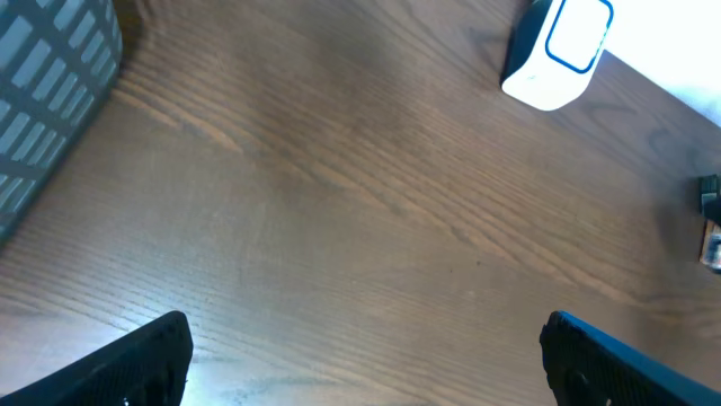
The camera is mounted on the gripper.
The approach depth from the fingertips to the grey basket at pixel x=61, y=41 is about 0.149 m.
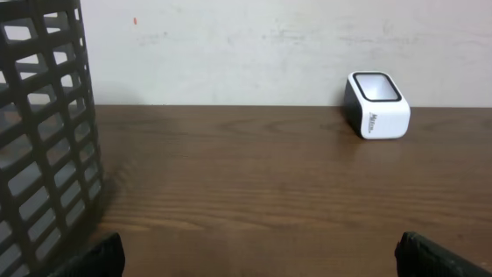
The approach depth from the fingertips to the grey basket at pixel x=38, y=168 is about 0.111 m.
